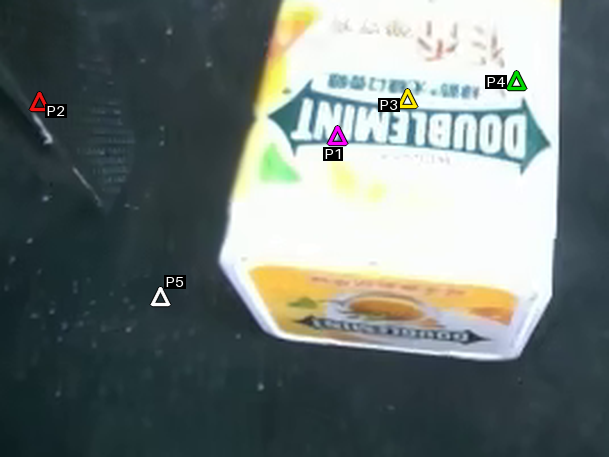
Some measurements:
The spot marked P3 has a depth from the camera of 91 mm.
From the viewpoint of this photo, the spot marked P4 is 91 mm away.
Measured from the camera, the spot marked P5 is 132 mm away.
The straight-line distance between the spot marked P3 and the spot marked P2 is 50 mm.
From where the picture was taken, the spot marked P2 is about 107 mm away.
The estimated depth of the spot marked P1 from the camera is 91 mm.
